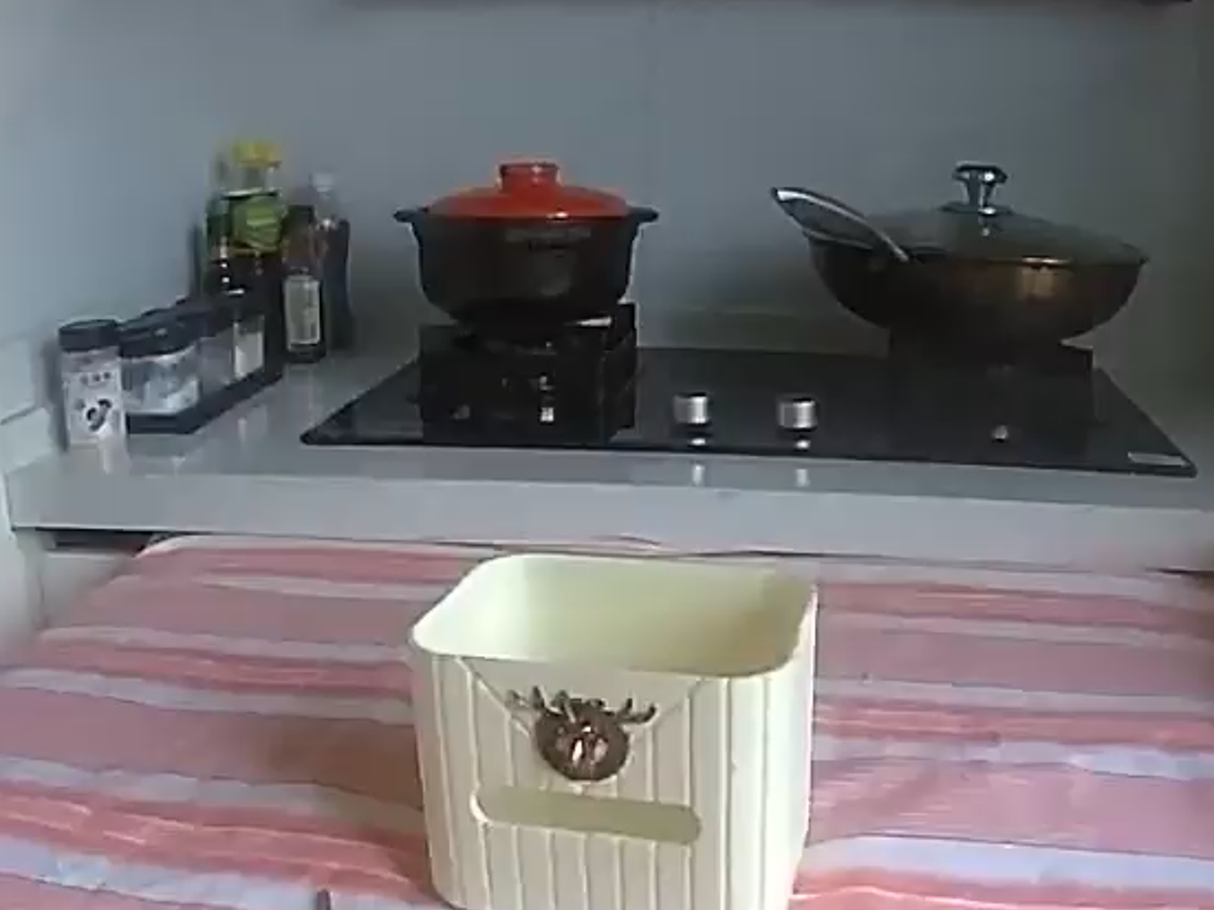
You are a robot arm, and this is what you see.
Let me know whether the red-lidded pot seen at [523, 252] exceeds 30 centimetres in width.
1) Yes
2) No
2

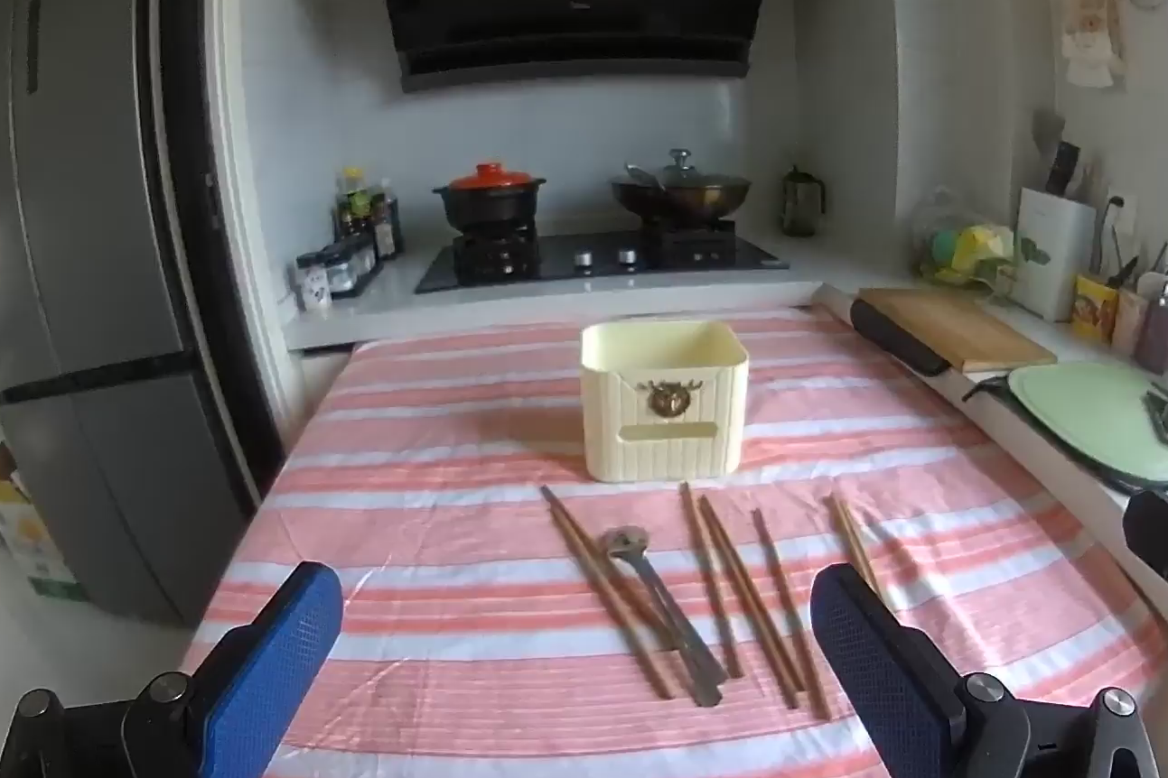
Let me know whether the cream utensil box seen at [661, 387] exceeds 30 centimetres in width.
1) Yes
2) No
2

